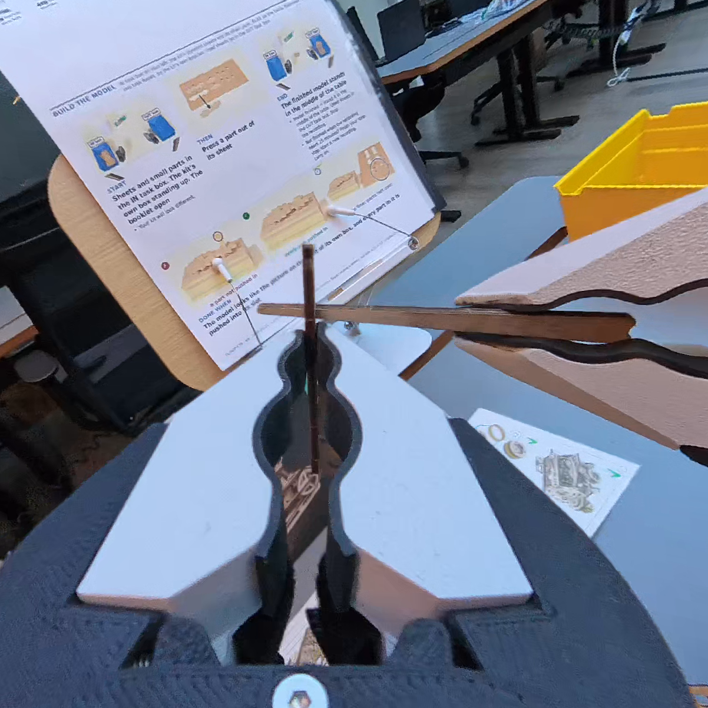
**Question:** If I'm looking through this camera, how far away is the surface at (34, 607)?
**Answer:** ~0.058 m

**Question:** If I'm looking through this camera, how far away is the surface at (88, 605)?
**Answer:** ~0.060 m

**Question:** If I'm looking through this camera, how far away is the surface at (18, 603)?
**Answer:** ~0.059 m

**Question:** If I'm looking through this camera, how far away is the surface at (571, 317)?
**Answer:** ~0.135 m

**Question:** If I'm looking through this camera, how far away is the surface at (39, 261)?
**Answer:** ~1.029 m

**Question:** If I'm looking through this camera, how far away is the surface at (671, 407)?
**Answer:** ~0.125 m

